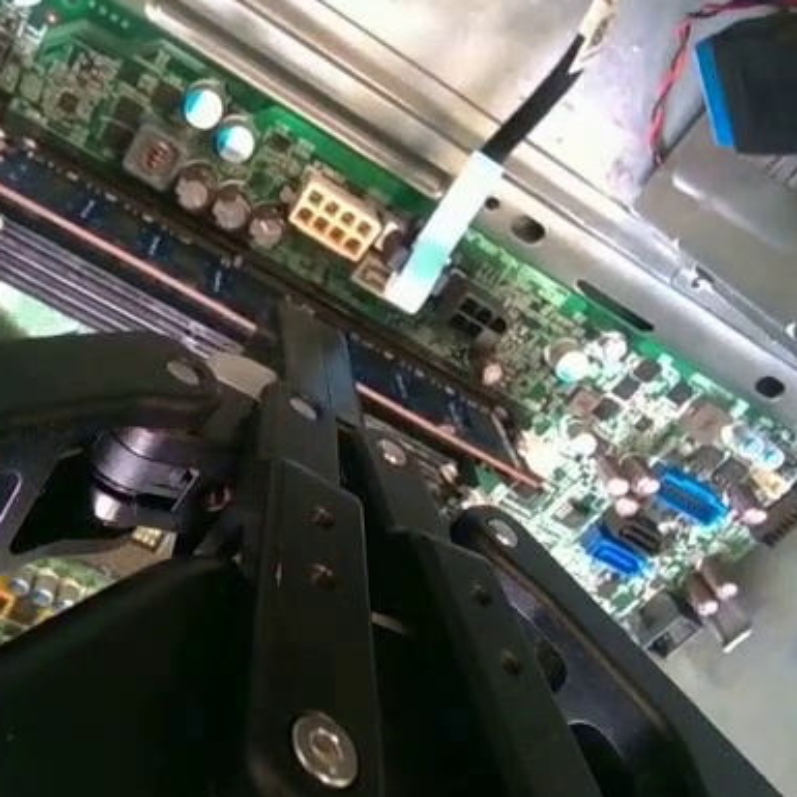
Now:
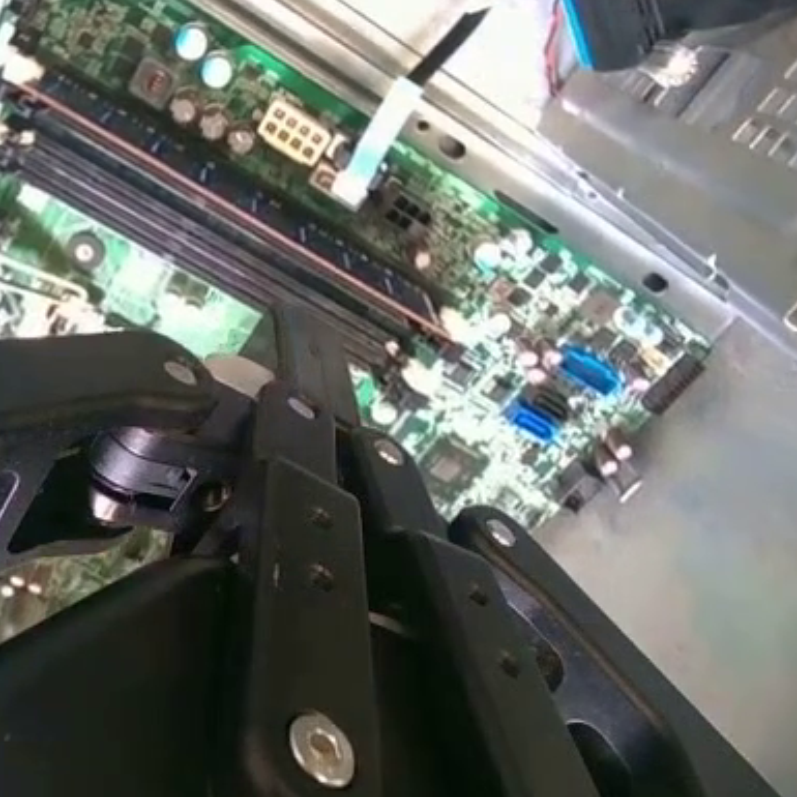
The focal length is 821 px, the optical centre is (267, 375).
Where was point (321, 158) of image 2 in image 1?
[369, 250]
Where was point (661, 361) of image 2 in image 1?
[776, 484]
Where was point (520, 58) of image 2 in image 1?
[617, 121]
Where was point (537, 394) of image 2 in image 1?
[624, 525]
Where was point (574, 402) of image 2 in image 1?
[665, 528]
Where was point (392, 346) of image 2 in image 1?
[449, 470]
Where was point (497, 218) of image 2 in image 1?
[584, 317]
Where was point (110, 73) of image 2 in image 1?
[100, 143]
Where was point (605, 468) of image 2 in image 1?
[703, 608]
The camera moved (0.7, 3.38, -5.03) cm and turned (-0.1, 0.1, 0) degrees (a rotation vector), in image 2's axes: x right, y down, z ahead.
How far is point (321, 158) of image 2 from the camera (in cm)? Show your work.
Same point in image 1: (369, 250)
Lens distortion: small
Without the rotation = (369, 250) rotated by (0.1, -0.1, 0) degrees = (368, 249)
Disparity in y = 249 - 158 = 91 px
Pixels from centre = 249 - 375 = -126 px
Depth = (focal length * move down - pixels from centre * move ahead) / disparity = (821 * 3.38 - (-126) * (-5.03)) / 91 = (2774.98 - 633.78) / 91 = 2141.2 / 91 = 23.5 cm
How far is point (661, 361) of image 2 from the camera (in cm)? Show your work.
Same point in image 1: (776, 484)
Lens distortion: small
Without the rotation = (776, 484) rotated by (0.1, -0.1, 0) degrees = (774, 482)
Disparity in y = 482 - 361 = 121 px
Pixels from centre = 482 - 375 = 107 px
Depth = (focal length * move down - pixels from centre * move ahead) / disparity = (821 * 3.38 - 107 * (-5.03)) / 121 = (2774.98 - (-538.21)) / 121 = 3313.19 / 121 = 27.4 cm
